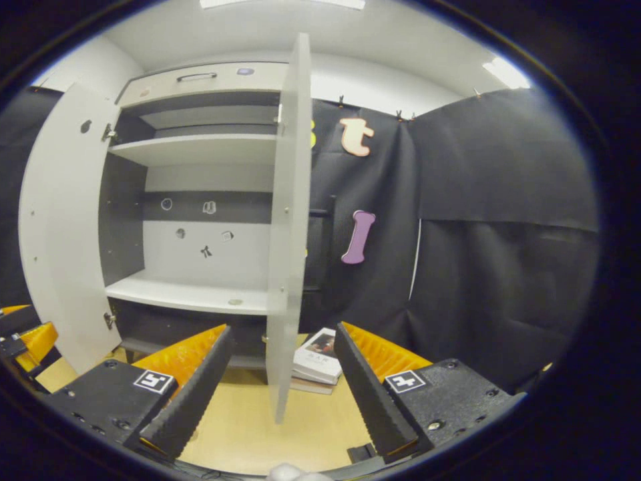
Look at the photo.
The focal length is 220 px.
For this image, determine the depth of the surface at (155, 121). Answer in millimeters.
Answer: 470 mm
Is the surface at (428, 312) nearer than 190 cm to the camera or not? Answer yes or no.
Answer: yes
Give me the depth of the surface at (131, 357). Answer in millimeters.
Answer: 394 mm
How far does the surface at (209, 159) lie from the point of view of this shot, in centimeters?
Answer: 56.3 cm
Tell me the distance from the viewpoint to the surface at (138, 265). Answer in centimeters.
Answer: 53.2 cm
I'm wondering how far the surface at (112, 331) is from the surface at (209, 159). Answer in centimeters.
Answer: 68.1 cm
